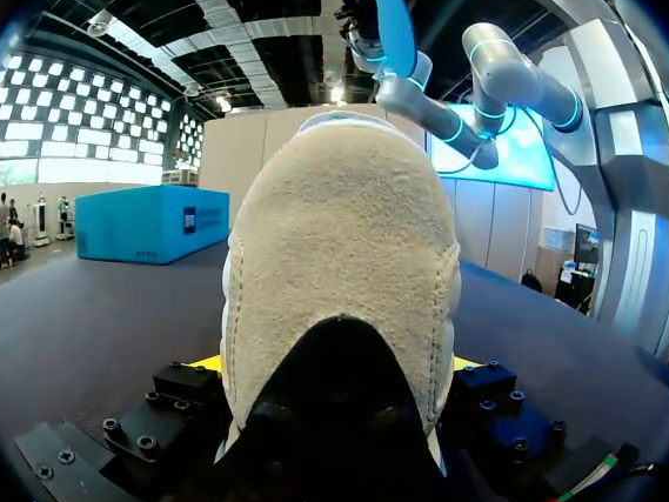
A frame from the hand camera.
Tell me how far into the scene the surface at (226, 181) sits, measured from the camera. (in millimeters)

roughly 2444 mm

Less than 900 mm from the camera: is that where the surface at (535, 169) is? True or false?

false

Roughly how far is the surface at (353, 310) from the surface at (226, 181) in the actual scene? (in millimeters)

roughly 2760 mm

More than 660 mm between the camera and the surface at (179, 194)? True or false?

false

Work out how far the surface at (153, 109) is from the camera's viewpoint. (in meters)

roughly 4.056 m

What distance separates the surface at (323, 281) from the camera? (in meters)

roughly 0.071 m

